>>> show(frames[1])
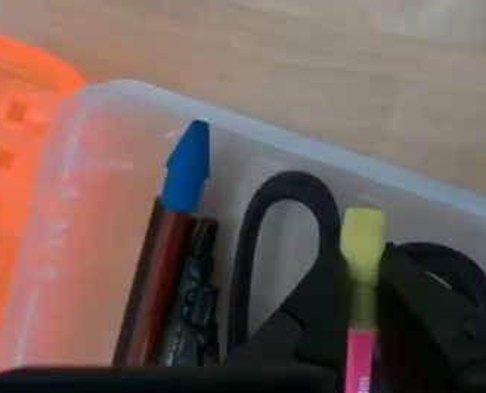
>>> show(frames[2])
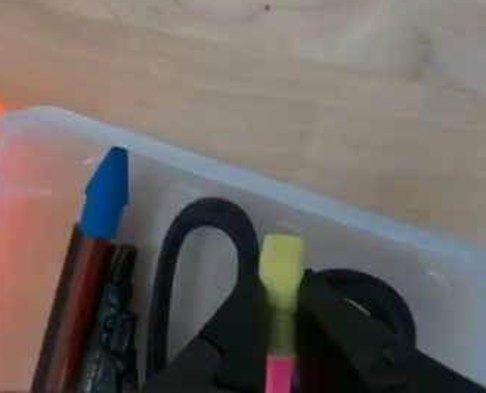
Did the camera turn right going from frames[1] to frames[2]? Yes.
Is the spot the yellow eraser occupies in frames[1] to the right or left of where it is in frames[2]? Right.
